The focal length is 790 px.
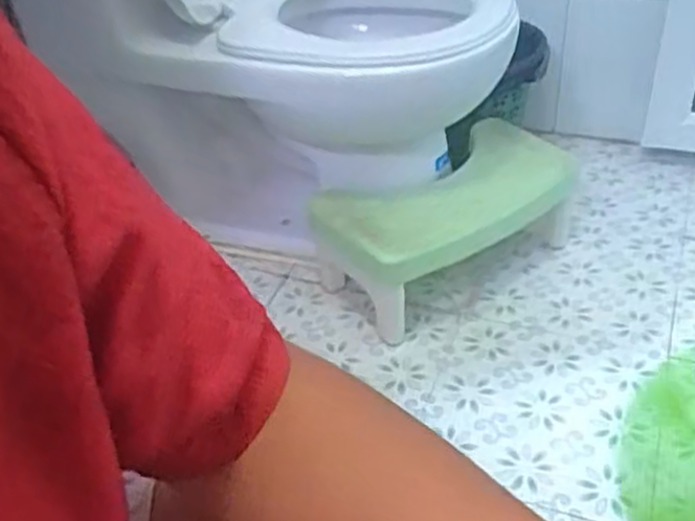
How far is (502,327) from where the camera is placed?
3.993ft

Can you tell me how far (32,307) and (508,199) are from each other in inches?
38.22

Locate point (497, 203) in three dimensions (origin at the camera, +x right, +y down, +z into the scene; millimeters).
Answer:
(223, -85, 1158)

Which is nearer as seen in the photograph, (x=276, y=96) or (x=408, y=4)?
(x=276, y=96)

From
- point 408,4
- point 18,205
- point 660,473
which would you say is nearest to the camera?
point 18,205

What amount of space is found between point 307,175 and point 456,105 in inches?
13.23

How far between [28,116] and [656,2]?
145.2 centimetres

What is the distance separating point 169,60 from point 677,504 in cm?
93.2

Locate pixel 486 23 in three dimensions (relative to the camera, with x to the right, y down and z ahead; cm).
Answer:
(18.7, -31.9, 105.1)

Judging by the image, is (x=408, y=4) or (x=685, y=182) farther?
(x=685, y=182)

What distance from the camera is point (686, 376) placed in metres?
1.088

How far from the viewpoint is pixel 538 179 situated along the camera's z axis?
1172 millimetres

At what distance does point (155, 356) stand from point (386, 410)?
0.104 meters

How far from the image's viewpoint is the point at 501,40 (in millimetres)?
1035

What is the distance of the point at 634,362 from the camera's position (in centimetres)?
111.8

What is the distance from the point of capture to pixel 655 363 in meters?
1.113

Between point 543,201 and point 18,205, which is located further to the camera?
point 543,201

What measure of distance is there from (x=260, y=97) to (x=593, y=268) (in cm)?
61.1

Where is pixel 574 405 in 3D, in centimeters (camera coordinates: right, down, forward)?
(30.7, 19.7, 105.4)

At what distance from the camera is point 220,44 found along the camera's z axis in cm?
116.3

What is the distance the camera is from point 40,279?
24.6 centimetres

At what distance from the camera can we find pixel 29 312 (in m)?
0.249

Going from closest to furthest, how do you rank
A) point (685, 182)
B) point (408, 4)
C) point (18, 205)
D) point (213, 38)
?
point (18, 205)
point (213, 38)
point (408, 4)
point (685, 182)
